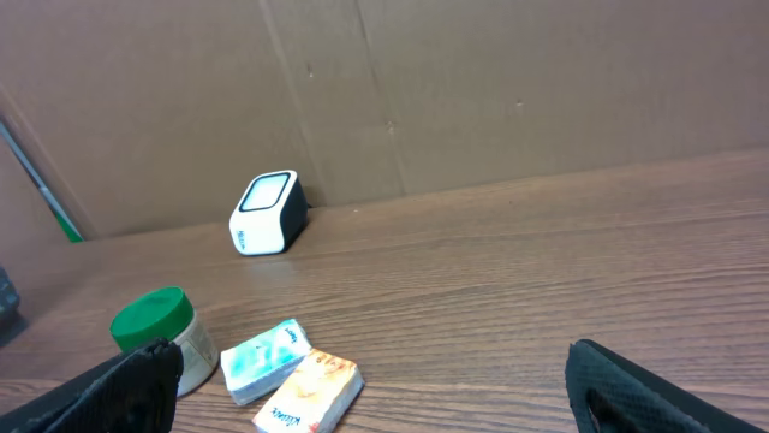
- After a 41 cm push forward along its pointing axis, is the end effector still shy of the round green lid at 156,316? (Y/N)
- N
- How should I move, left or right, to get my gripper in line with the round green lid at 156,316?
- left
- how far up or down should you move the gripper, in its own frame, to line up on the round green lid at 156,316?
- 15.3 cm down
